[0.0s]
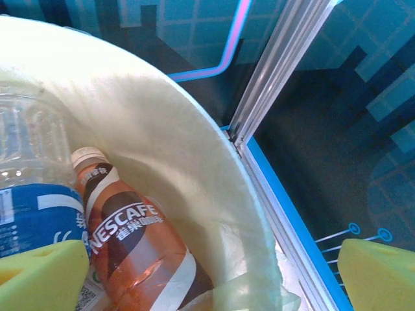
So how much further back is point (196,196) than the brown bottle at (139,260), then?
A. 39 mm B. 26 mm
B
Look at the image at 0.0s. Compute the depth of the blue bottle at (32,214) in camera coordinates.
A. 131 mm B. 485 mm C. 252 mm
A
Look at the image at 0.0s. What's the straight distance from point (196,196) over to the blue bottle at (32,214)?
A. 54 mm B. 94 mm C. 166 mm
B
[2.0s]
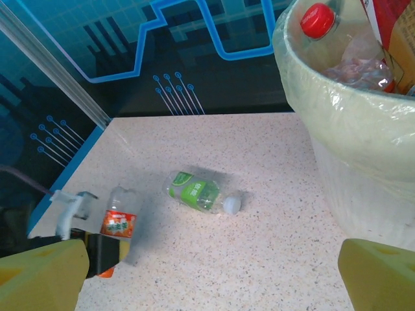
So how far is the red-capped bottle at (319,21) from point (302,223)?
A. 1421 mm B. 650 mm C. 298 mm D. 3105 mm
C
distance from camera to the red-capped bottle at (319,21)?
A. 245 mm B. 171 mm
A
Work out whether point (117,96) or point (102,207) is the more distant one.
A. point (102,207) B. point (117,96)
B
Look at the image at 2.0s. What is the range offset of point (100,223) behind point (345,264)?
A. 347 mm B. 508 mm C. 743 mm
B
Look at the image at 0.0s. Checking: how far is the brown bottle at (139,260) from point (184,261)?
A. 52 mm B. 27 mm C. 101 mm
B
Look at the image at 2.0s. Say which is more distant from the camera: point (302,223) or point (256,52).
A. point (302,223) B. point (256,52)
B
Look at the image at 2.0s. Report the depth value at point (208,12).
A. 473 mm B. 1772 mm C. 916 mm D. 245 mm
A
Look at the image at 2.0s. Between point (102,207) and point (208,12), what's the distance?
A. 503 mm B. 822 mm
A
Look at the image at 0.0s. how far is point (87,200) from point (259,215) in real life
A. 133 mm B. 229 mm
A
